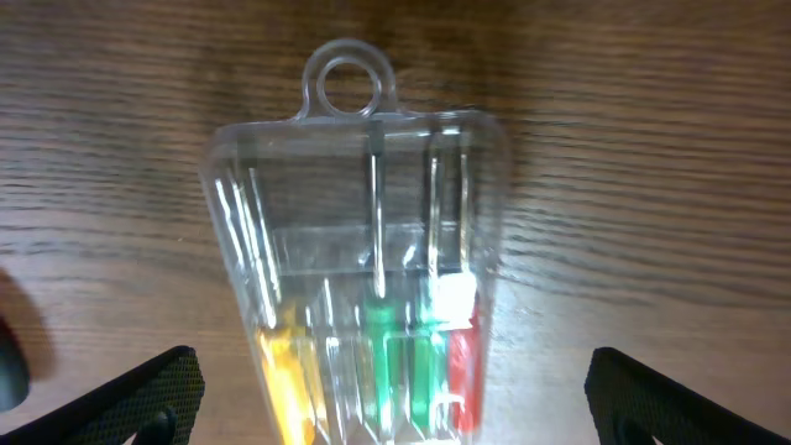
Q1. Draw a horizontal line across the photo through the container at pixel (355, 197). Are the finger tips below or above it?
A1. below

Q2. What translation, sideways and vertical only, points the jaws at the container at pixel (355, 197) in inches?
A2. 0.4 inches left and 1.2 inches up

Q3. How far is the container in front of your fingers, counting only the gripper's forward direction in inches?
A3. approx. 1.4 inches

